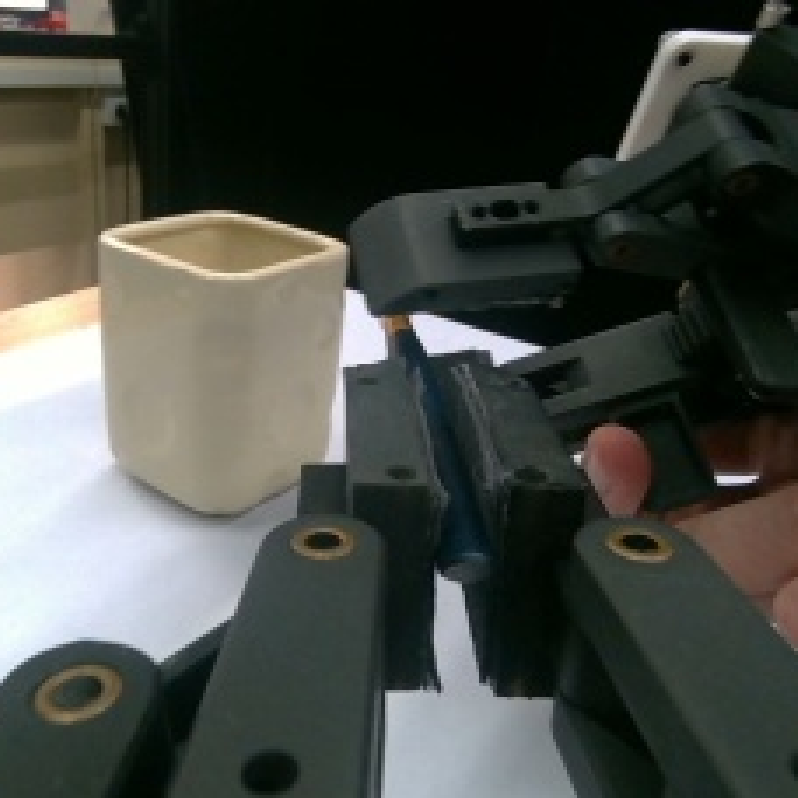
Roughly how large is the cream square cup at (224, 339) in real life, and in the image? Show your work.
Physical size: about 13.7 cm
Edge pixels: (224, 211), (224, 512)
Size in pixels = 512 - 211 = 301 px
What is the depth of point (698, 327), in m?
0.179
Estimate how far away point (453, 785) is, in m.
0.223
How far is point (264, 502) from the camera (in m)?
0.338
